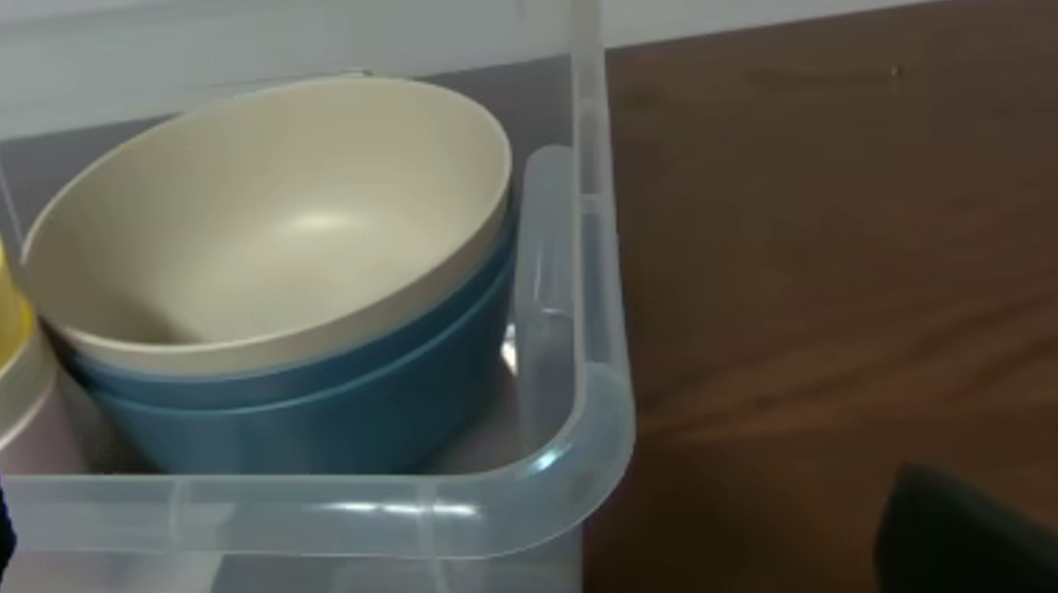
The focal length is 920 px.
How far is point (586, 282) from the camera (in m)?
0.180
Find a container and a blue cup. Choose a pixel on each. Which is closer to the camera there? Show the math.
Container: pixel (271, 538), depth: about 14.1 cm
Blue cup: pixel (370, 425), depth: about 26.3 cm
Depths: 14.1 < 26.3
Answer: container
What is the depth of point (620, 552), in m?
0.274
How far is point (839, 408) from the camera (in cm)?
30.5
